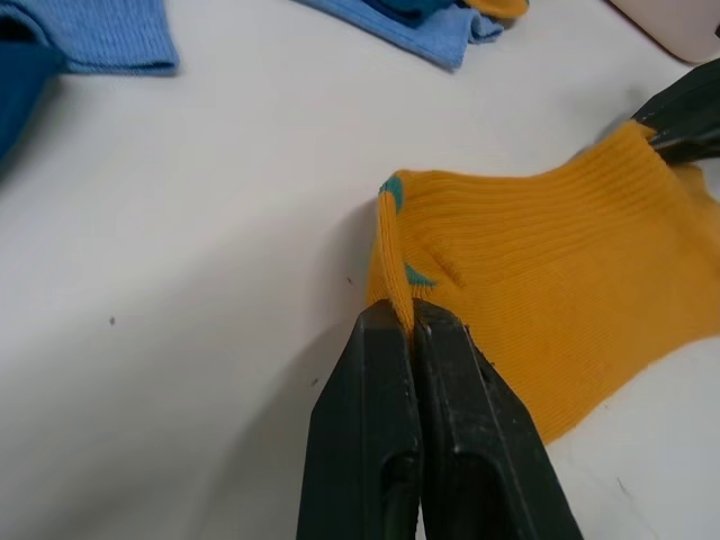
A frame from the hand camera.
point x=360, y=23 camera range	7.2 inches
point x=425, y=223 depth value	5.0 inches
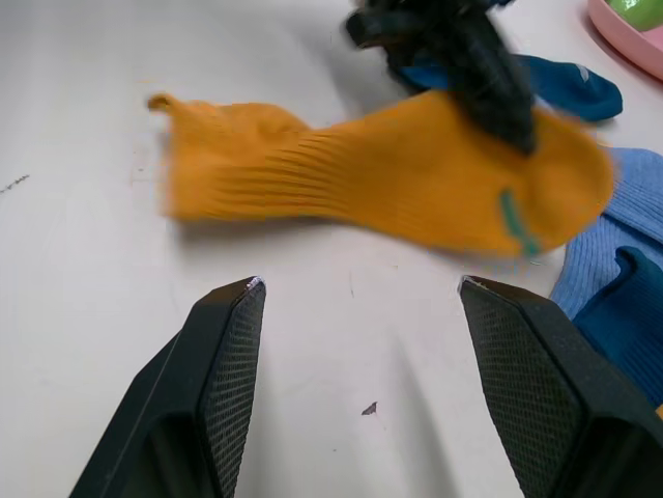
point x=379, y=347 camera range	6.0 inches
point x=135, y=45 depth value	8.0 inches
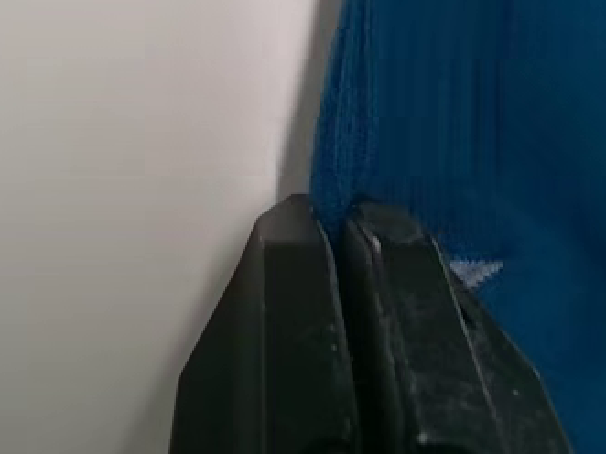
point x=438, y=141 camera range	4.1 inches
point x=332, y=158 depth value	4.0 inches
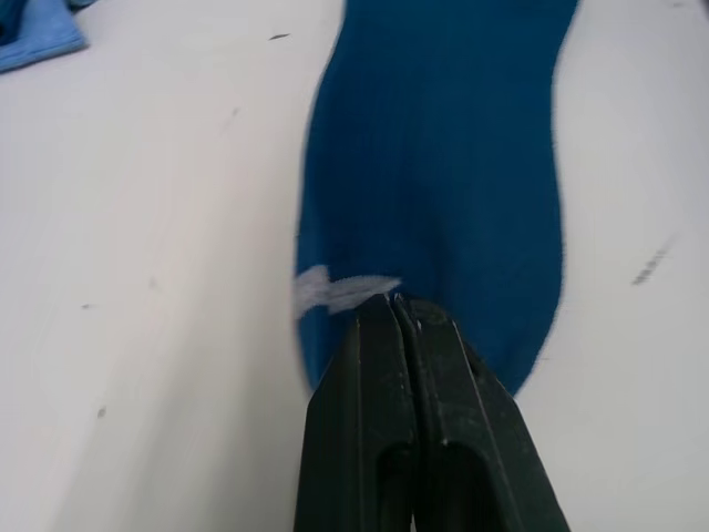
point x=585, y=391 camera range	3.6 inches
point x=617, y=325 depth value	4.0 inches
